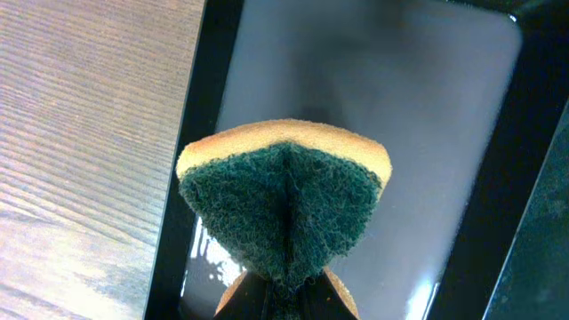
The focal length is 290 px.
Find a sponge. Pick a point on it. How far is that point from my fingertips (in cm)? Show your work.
Where the fingertips would meet: at (284, 263), depth ≈ 9.5 cm
Sponge: at (285, 178), depth ≈ 7.6 cm
Ahead = object depth - fingertip depth = 7.6 - 9.5 = -1.9 cm
Right of the fingertips ≈ 0.1 cm
Down from the fingertips ≈ -2.9 cm
Distance = sqrt(ahead^2 + right^2 + down^2) = sqrt((-1.9)^2 + 0.1^2 + (-2.9)^2) = 3.5 cm
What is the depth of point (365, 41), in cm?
18.0
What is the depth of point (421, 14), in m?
0.175
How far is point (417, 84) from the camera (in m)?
0.181
